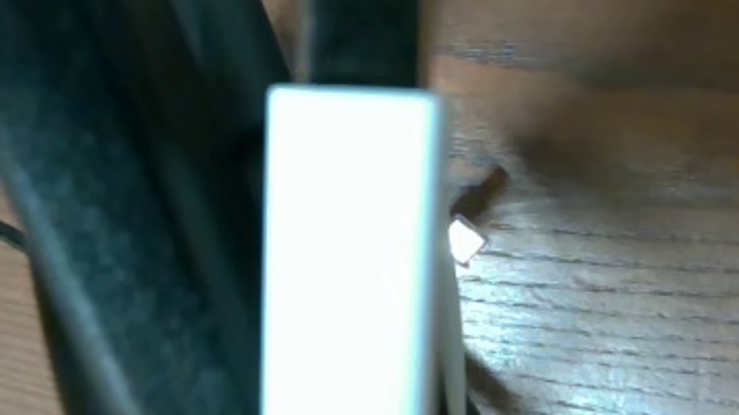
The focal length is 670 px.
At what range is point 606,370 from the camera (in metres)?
0.136

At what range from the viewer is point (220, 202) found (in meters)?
0.066

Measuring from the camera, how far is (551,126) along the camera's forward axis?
5.12 inches

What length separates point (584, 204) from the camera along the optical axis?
0.131 m

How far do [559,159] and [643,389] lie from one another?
5.0 centimetres

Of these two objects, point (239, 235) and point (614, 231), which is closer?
point (239, 235)

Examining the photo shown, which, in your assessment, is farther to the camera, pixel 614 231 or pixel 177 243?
pixel 614 231

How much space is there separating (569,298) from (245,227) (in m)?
0.088

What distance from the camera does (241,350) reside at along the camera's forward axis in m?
0.064

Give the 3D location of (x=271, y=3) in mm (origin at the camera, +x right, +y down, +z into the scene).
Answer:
(-22, -45, 147)

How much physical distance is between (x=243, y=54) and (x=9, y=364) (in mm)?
167

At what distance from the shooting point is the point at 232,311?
6.4cm

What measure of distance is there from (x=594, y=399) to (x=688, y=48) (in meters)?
0.072

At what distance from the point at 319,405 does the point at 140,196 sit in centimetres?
2.5

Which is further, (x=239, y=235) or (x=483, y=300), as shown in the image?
(x=483, y=300)

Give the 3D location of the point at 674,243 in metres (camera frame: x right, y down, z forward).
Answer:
(0.058, 0.007, 0.126)

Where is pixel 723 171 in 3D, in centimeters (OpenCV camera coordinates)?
(6.5, -0.7, 12.0)

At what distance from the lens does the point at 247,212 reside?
6.9cm

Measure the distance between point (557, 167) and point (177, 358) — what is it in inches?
3.56

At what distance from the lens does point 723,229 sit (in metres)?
0.122

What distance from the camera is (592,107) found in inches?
4.98
